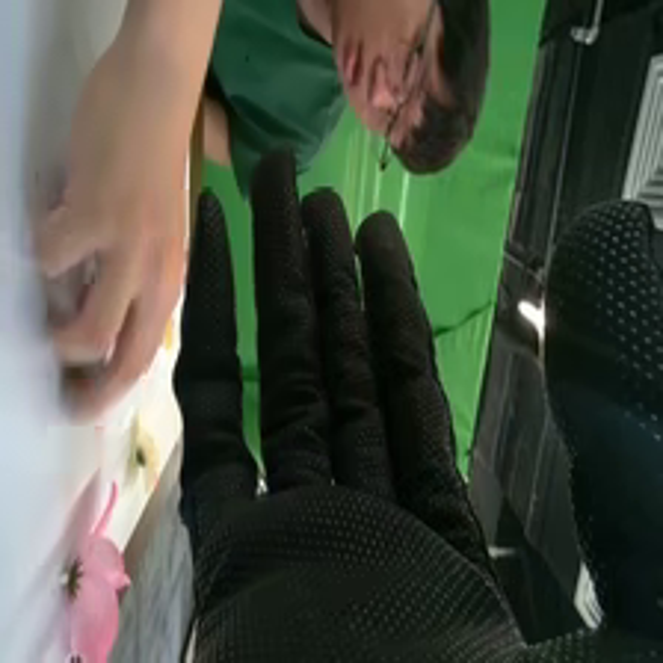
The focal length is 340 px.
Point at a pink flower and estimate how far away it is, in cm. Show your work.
Location: (96, 578)
Edges: (73, 566), (127, 579)
Apparent size = √((127 − 73)² + (579 − 566)²) = 56 px
Real size ≈ 4.0 cm
Depth = focal length × real size / apparent size = 340 × 4.0 / 56 = 24.3 cm
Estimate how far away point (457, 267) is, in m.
1.39
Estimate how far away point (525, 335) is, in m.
2.17
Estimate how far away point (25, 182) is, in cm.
18.9
